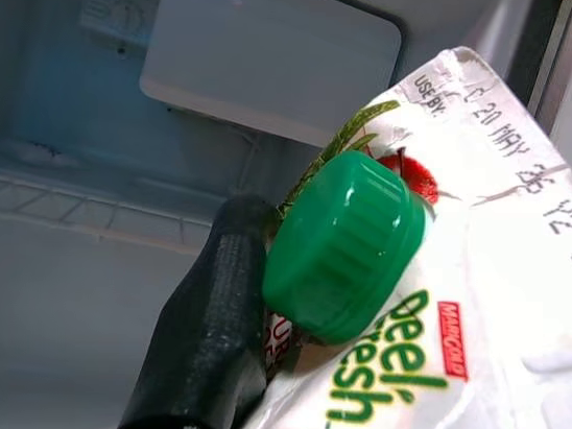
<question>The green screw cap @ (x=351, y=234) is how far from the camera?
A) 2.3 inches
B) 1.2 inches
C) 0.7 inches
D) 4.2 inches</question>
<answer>A</answer>
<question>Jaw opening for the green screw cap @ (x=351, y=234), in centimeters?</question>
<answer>2.1 centimeters</answer>
